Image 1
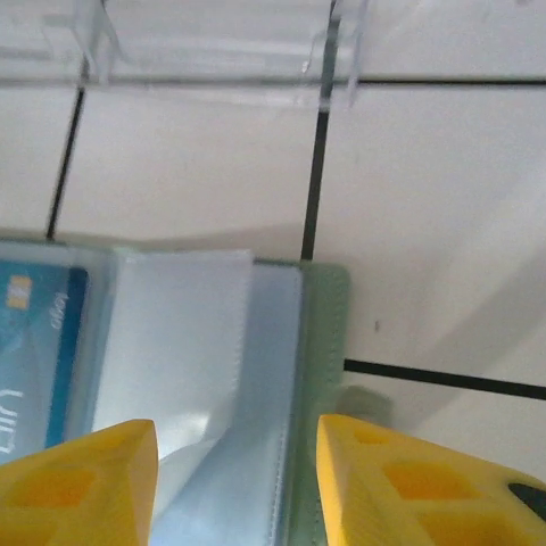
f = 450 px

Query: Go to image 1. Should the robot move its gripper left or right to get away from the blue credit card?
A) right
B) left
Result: A
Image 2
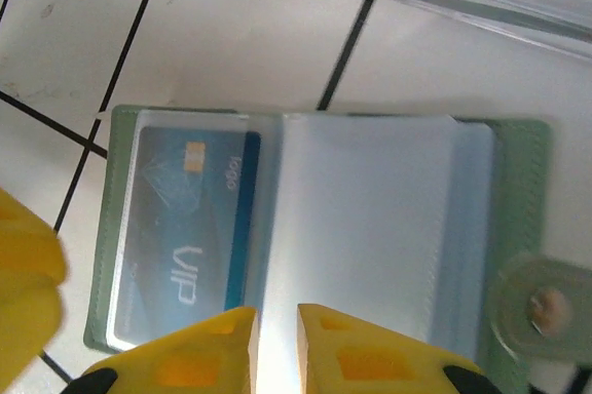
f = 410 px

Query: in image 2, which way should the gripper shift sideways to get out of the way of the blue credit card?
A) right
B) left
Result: A
